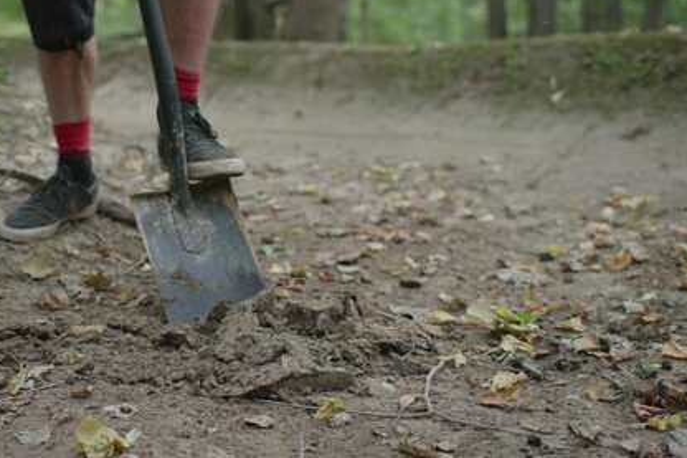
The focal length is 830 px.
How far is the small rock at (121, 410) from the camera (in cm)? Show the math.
Edges: (101, 410), (137, 410)
True span ≈ 7.4 cm
Span in the image = 137 − 101 = 36 px
Distance from the camera = focal length × true span / span in the image = 830 × 7.4 / 36 = 170.6 cm
